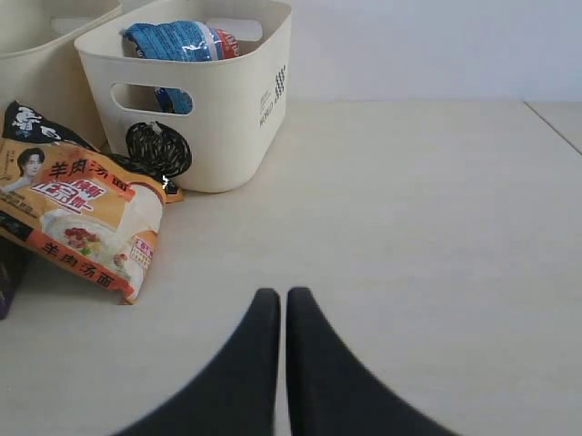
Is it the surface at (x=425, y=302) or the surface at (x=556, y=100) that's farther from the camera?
surface at (x=556, y=100)
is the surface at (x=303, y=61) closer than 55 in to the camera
yep
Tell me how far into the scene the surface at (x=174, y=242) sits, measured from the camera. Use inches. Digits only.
16.0
